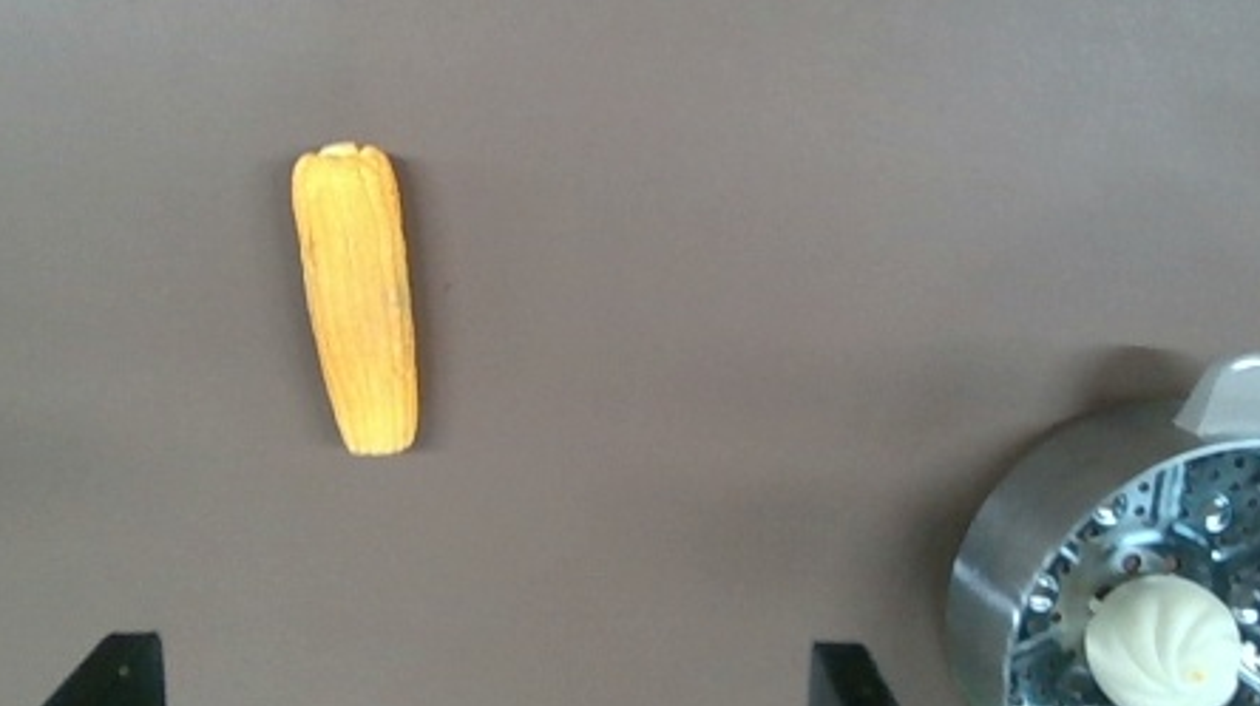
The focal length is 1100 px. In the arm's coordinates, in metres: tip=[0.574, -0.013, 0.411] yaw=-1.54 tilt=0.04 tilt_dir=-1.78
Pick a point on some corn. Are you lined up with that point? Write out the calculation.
Corn: at (344, 185)
Going straight down, the gripper lands at: (509, 283)
Gap right in the image: about -0.077 m
Gap up in the image: about 0.054 m
Image right, in the arm's axes = (cos(yaw), sin(yaw)) = (cos(-1.54), sin(-1.54)) = (0.031, -1.000)
Image up, in the arm's axes = (-sin(yaw), cos(yaw)) = (1.000, 0.031)
Move = gap right * image right + gap up * image up = -0.077 * (0.031, -1.000) + 0.054 * (1.000, 0.031) = (0.052, 0.079) m
New position = tip + move = (0.574, -0.013) + (0.052, 0.079) = (0.626, 0.066) m
Distance to move = sqrt(0.052^2 + 0.079^2) = 0.095 m
Lined up (within 0.02 m)? 0.095 >= 0.02, so no
